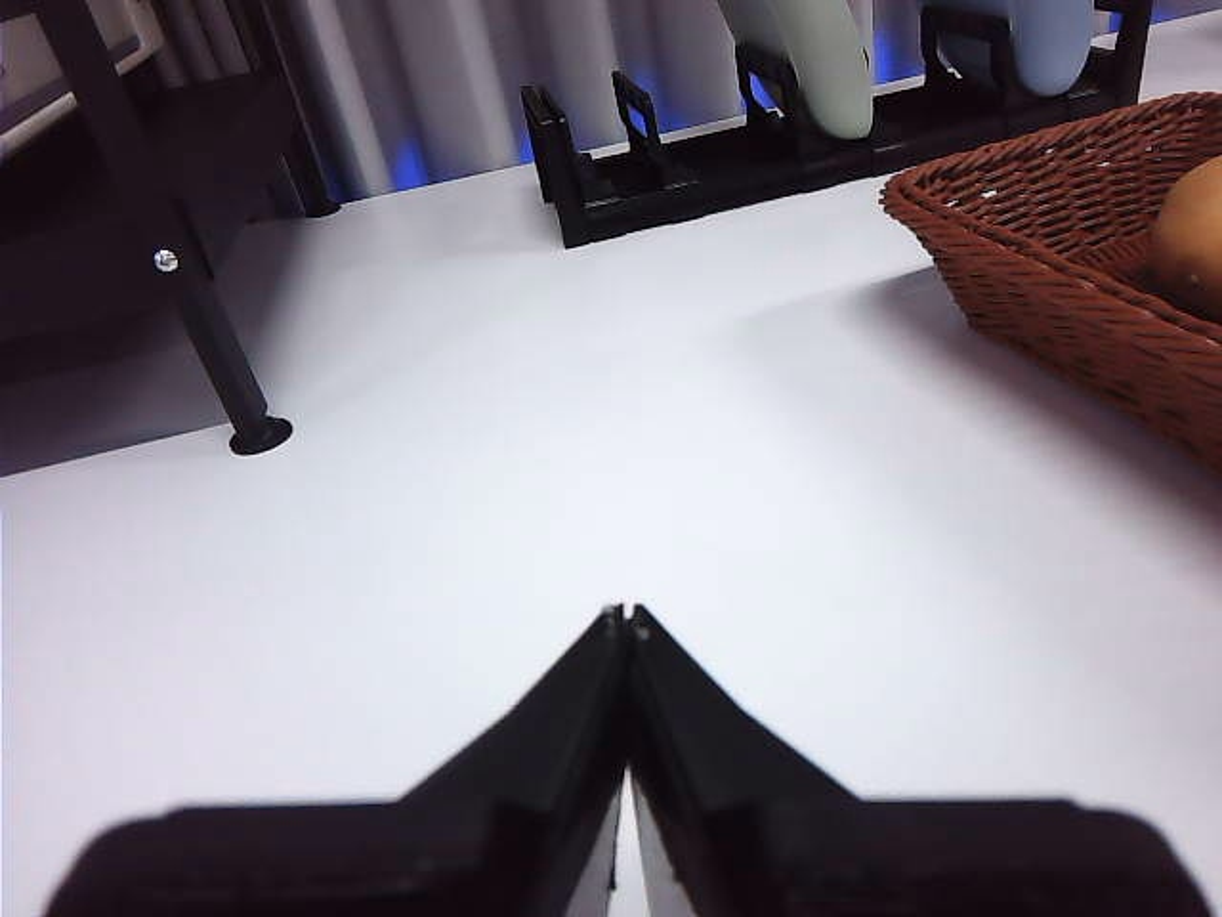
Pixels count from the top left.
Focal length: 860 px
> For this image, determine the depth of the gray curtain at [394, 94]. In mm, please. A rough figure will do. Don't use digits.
seven hundred fifty millimetres
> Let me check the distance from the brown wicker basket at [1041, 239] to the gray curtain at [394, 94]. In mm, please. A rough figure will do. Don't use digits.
five hundred sixty-one millimetres
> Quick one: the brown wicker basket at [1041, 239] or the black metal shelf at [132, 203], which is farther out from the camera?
the brown wicker basket
